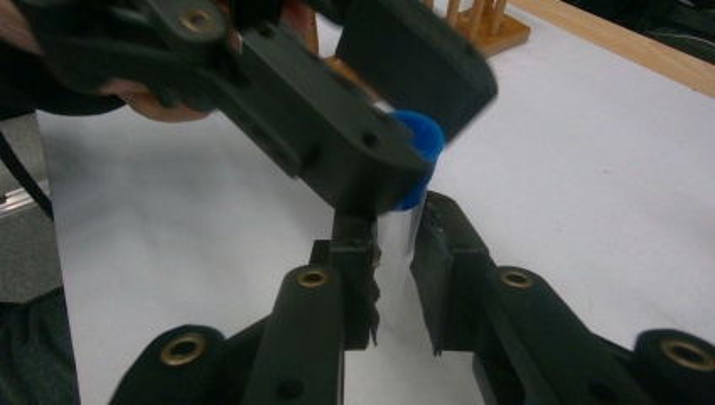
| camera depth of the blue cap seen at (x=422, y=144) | 68 mm |
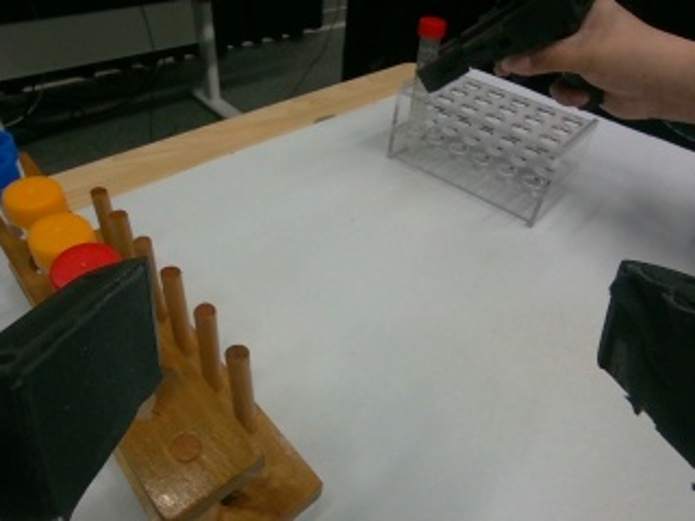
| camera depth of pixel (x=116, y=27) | 1520 mm |
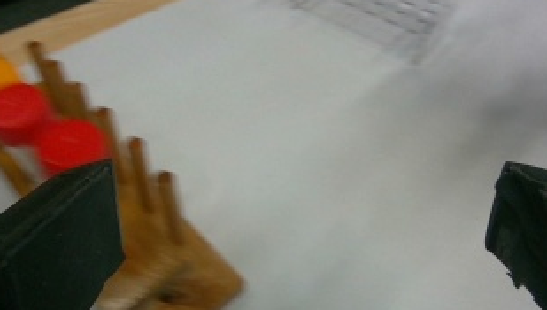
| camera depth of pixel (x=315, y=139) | 309 mm |
